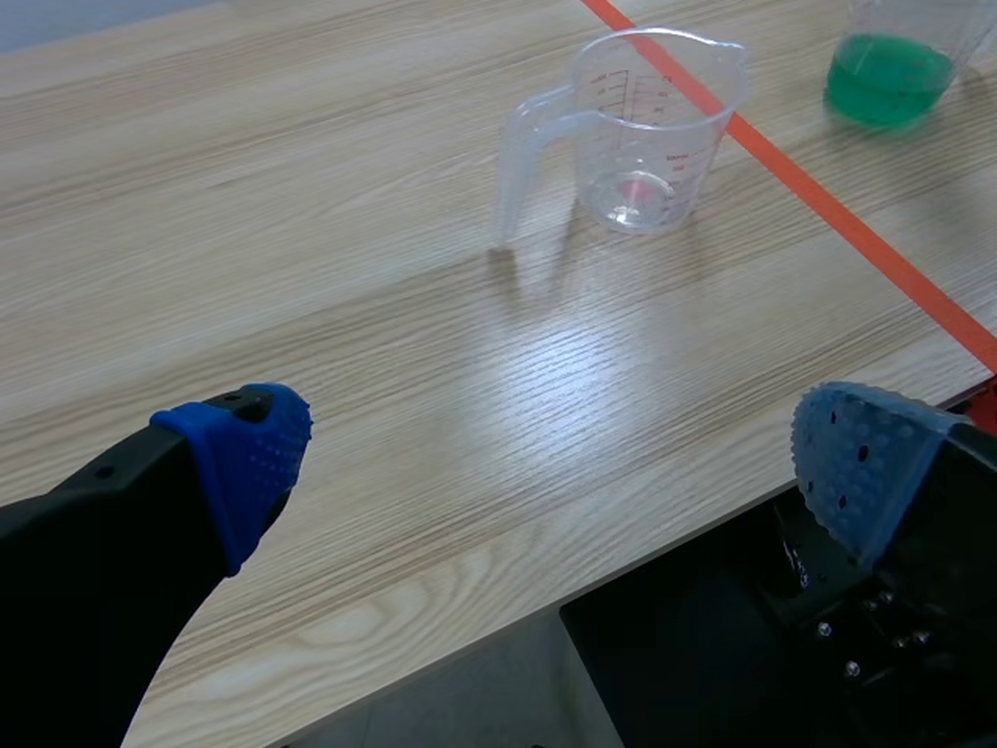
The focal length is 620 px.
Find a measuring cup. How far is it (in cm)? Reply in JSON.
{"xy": [645, 141], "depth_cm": 30.5}
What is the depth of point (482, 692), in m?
0.894
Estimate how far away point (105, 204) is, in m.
0.404
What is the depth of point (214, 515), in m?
0.086
